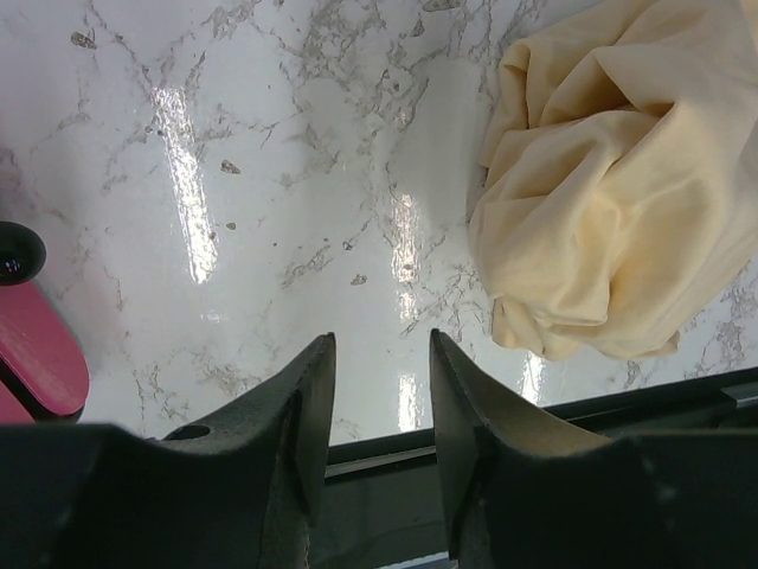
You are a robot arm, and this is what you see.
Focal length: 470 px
Input: Which of the gripper's sides, left or right, faces the black knob from the wrist camera's view?
Output: Left
Input: To blur out the black knob for privacy, which half of the image can stay sharp, left or right?
Output: Right
Input: Is the strip of image to the left of the yellow cloth at [614, 219] narrower than the strip to its right?
Output: No
Input: Suppose the planner mirrors the frame horizontally. Which side, right or left, holds the yellow cloth at [614, 219]?
Output: Left
